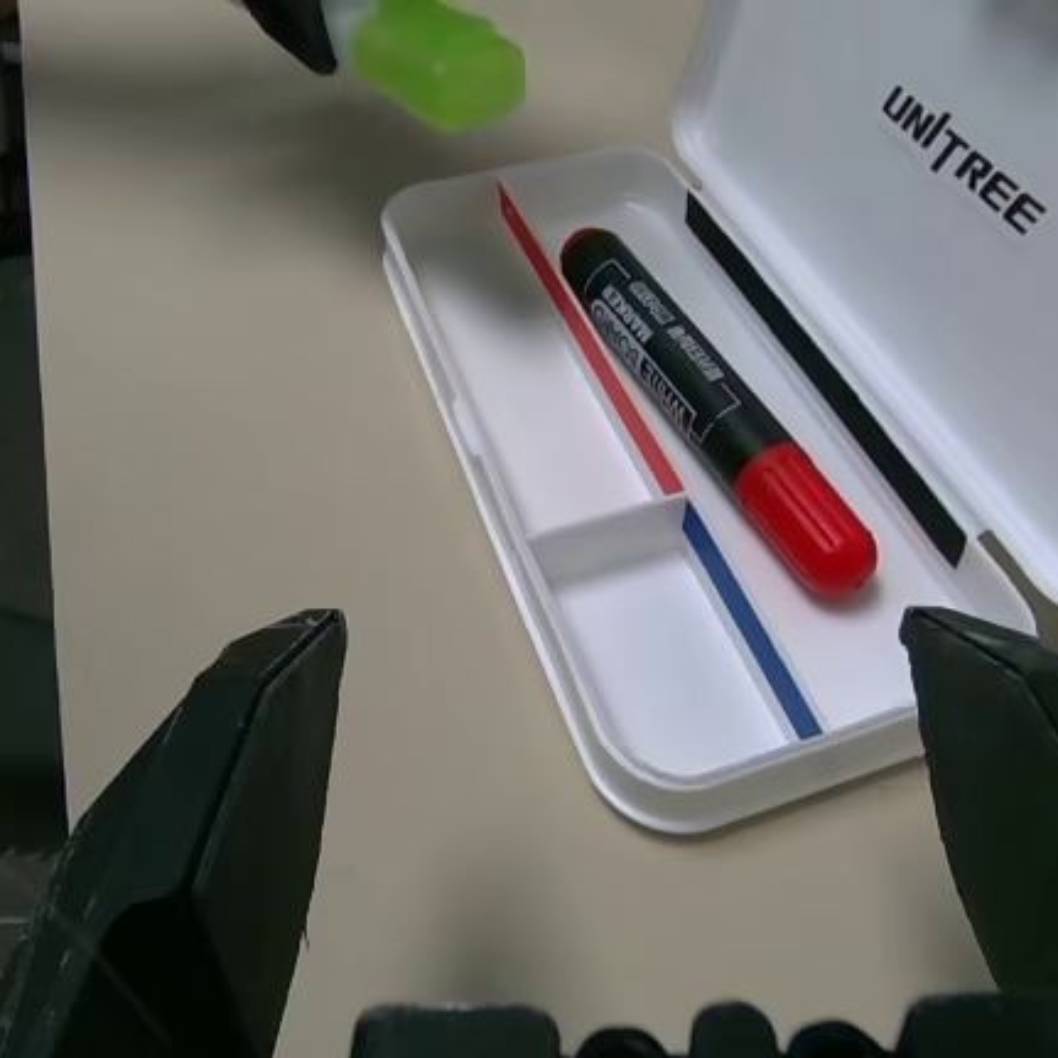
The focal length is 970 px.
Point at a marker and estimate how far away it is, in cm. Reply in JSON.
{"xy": [786, 497], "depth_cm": 19.6}
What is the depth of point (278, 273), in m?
0.267
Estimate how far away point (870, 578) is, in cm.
19.0
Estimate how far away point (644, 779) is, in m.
0.159
